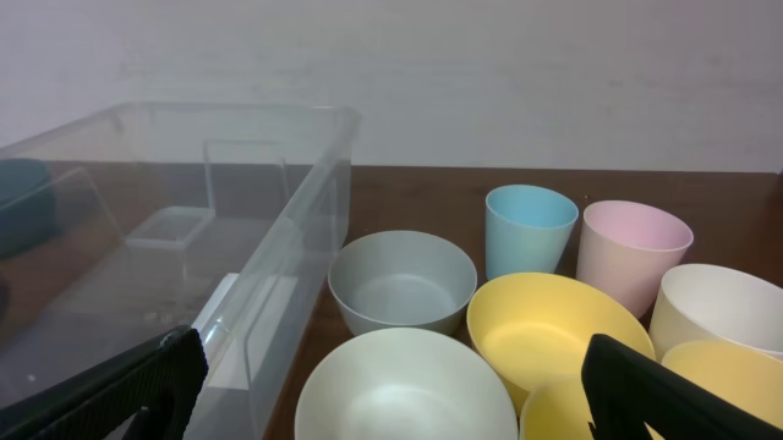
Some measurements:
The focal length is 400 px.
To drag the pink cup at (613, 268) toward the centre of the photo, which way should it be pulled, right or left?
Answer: left
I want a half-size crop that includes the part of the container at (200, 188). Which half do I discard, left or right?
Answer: right
